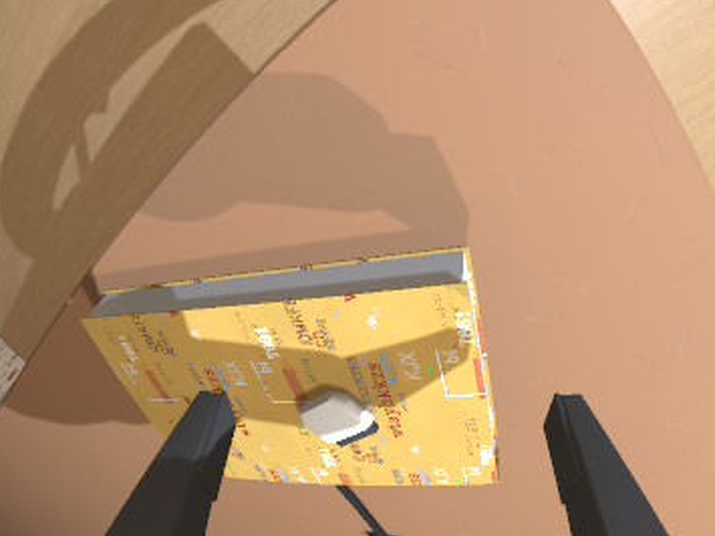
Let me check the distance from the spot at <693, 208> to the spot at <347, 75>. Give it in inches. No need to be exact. Approximately 5 inches.
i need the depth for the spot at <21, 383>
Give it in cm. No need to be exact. About 33 centimetres from the camera.
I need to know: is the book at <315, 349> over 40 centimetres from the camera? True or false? false
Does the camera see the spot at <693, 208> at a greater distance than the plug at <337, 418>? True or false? false
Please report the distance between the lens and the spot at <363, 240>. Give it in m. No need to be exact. Maybe 0.19 metres.
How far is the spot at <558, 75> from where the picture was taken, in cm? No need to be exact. Its depth is about 14 centimetres.
